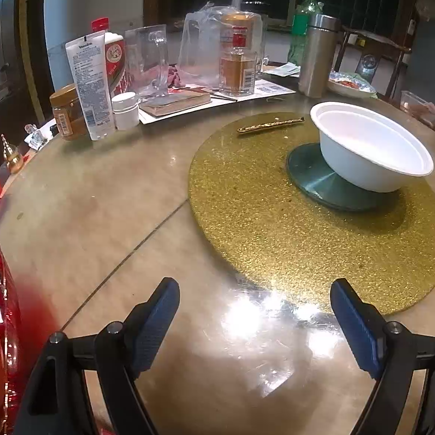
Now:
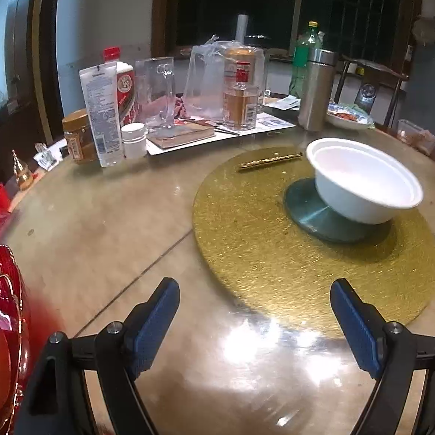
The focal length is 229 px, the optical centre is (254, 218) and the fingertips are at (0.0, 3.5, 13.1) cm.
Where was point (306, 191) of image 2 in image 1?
[310, 156]
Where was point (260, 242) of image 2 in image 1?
[261, 210]
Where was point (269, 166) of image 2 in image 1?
[270, 131]
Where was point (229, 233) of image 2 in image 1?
[228, 201]
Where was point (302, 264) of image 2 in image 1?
[308, 233]
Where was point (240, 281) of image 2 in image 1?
[241, 253]
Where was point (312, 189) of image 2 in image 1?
[317, 154]
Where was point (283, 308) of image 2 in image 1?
[288, 283]
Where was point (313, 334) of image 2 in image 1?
[321, 311]
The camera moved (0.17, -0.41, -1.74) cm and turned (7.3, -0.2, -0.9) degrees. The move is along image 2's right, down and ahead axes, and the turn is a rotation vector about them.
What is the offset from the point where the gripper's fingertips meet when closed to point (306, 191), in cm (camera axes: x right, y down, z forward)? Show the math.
Same point in image 1: (310, 156)
Lens distortion: small
Without the rotation = (310, 156) rotated by (-7.3, 0.2, 0.9) degrees = (310, 187)
Disparity in x = 310 − 306 = 4 px, too small to triangulate
Estimated depth ≈ 28.0 cm
Right of the camera ≈ 6.5 cm
Down from the camera ≈ -3.4 cm
From the fingertips = (right, down, depth) − fingertips = (6.5, -3.4, 28.0) − (0.0, 3.5, 13.1) = (6.5, -6.9, 14.9) cm
Would the fingertips close on that exact spot? no
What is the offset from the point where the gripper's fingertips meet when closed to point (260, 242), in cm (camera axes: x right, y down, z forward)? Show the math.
Same point in image 1: (261, 210)
Lens distortion: small
Without the rotation = (261, 210) rotated by (-7.3, 0.2, 0.9) degrees = (262, 239)
Disparity in y = 239 − 242 = -3 px, too small to triangulate
Estimated depth ≈ 21.9 cm
Right of the camera = (x − centre x) × depth ÷ focal length = (260 − 254) × 21.9 ÷ 229 = 0.6 cm
Down from the camera = (y − centre y) × depth ÷ focal length = (242 − 218) × 21.9 ÷ 229 = 2.3 cm
From the fingertips = (right, down, depth) − fingertips = (0.6, 2.3, 21.9) − (0.0, 3.5, 13.1) = (0.6, -1.2, 8.8) cm
Would the fingertips close on that exact spot? no
